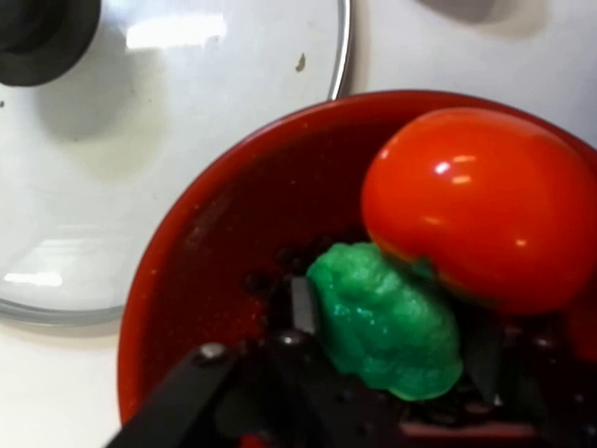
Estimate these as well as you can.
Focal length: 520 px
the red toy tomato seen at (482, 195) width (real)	5.7 cm
